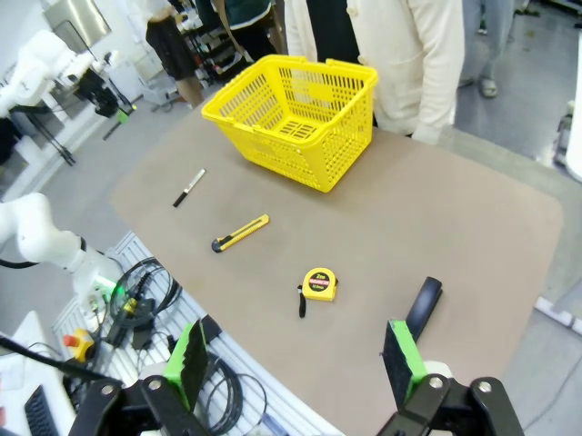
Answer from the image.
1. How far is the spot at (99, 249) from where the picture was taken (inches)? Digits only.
90
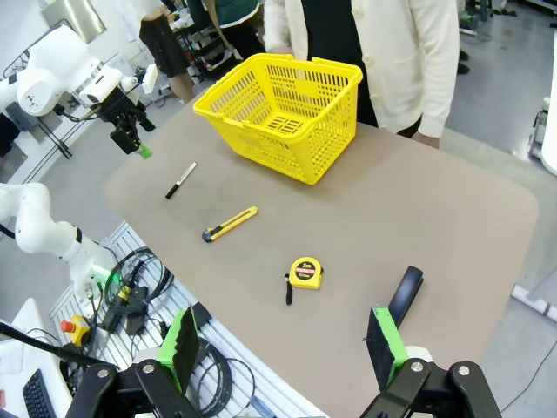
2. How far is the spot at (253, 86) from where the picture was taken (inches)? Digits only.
33
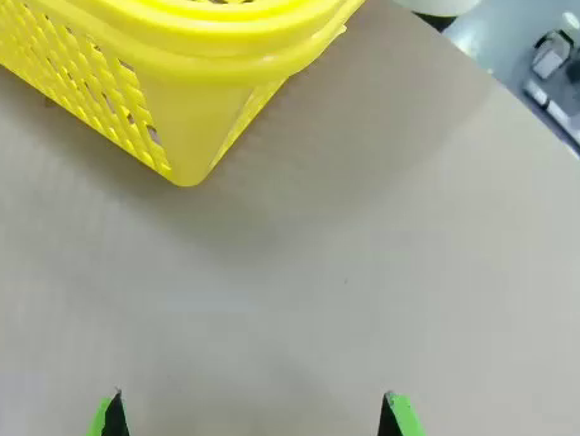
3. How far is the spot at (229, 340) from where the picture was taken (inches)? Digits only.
10
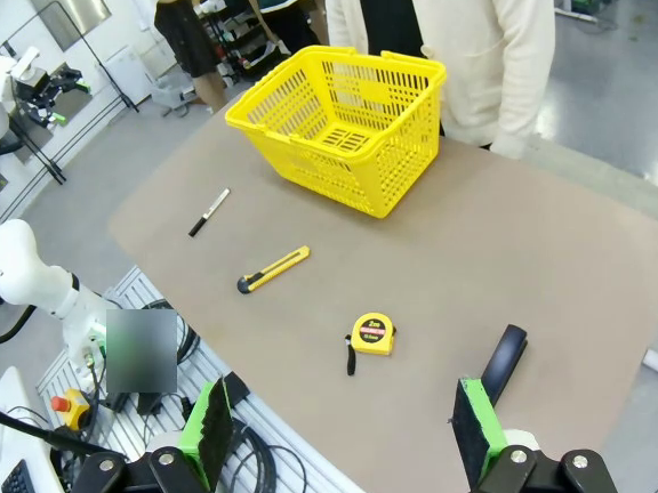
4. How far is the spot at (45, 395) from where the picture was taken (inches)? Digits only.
37
